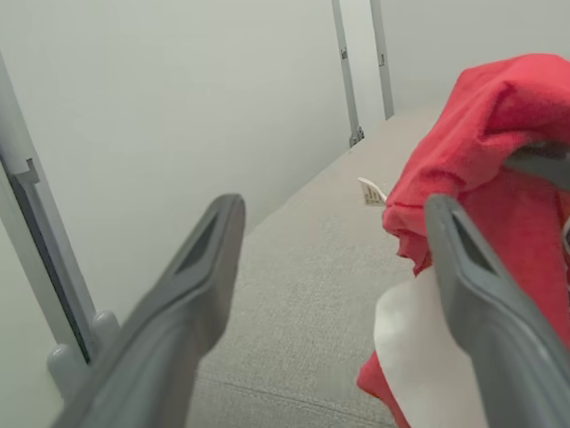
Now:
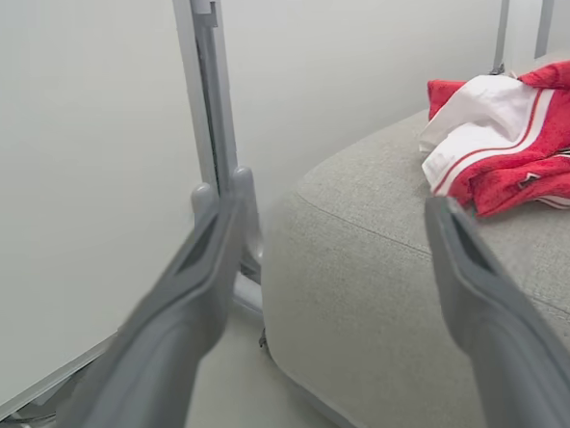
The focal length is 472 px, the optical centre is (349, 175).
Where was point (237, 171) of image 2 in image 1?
[97, 319]
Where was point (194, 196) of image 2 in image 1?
[51, 361]
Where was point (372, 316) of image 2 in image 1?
out of view
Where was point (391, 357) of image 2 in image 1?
out of view
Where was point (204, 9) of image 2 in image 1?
[20, 168]
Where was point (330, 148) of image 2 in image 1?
hidden
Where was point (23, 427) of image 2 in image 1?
out of view
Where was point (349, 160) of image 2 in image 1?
hidden
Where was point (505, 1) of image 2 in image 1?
[346, 74]
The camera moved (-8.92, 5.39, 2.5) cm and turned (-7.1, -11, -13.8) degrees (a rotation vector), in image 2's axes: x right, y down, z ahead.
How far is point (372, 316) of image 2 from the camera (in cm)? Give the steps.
Same point in image 1: out of view, so can't triangulate
Estimated depth ≈ 42.0 cm
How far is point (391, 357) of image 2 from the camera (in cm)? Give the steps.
Same point in image 1: out of view, so can't triangulate
Estimated depth ≈ 41.5 cm
